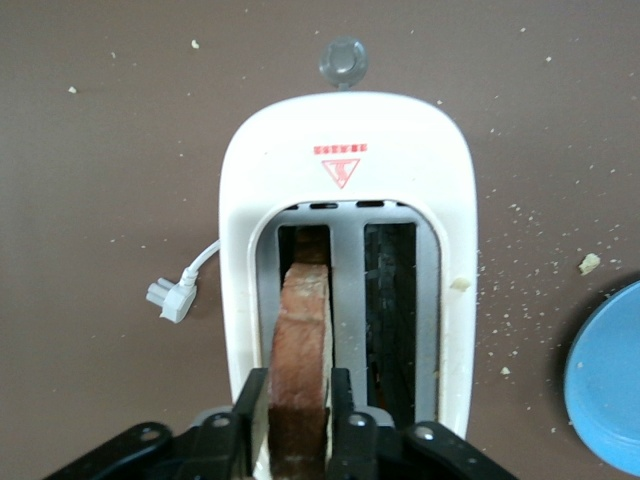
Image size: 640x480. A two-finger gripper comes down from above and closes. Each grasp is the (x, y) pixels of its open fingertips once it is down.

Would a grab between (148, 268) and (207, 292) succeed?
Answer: Yes

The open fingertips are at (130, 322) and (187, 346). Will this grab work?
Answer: No

